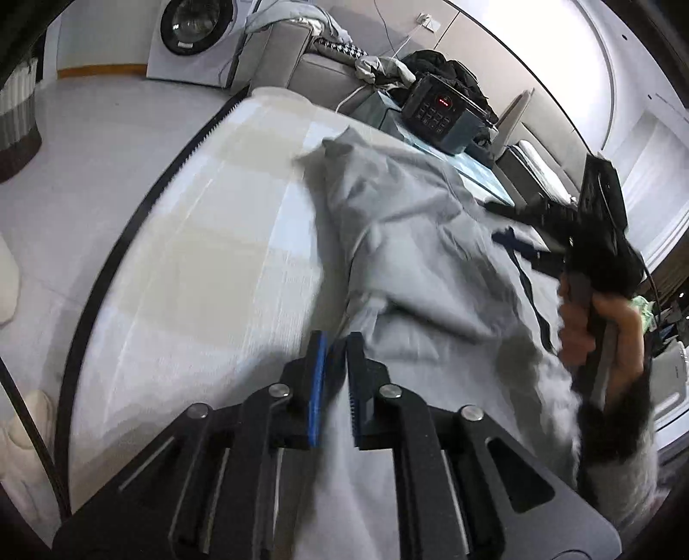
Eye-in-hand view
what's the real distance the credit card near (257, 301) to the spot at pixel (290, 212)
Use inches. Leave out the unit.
not in frame
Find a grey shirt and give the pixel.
(413, 241)
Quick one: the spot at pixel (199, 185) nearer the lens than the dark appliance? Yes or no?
yes
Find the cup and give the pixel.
not found
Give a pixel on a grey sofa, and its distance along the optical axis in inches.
(301, 64), 40.4 inches
